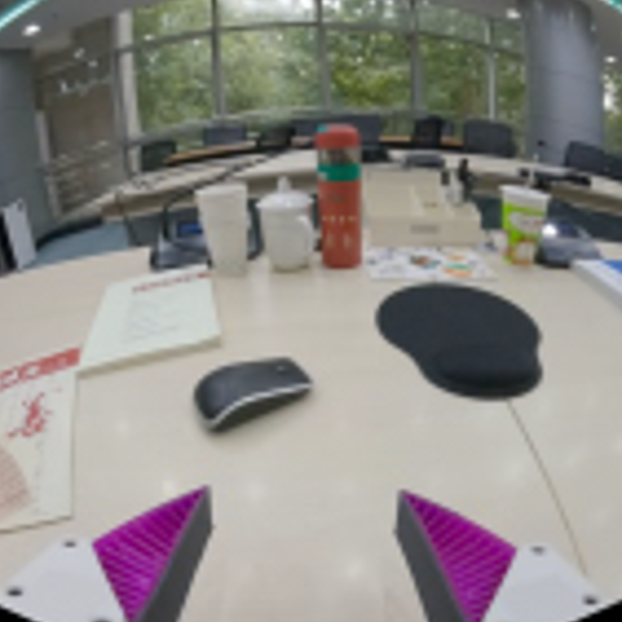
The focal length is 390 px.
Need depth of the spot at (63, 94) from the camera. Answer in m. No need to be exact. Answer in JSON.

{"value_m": 3.9}

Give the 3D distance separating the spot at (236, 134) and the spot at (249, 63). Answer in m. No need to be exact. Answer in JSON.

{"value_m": 1.4}

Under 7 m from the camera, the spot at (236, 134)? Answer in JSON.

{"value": true}

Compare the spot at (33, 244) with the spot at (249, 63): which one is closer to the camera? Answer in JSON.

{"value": "spot at (33, 244)"}

